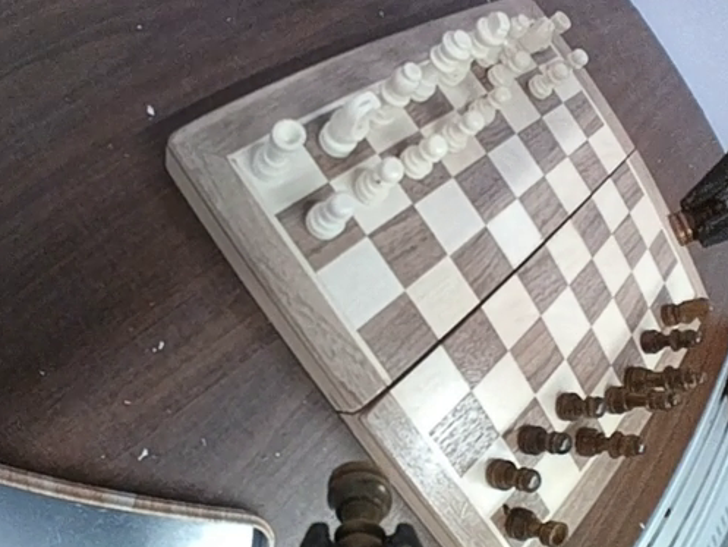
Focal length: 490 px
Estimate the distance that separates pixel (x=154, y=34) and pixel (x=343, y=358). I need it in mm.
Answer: 192 millimetres.
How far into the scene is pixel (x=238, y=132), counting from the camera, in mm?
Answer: 207 millimetres.
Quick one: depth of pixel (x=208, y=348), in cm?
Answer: 20.8 centimetres.
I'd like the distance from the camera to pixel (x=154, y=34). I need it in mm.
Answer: 224 millimetres.
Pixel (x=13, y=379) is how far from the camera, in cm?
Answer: 17.0 centimetres.
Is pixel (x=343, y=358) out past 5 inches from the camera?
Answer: Yes.
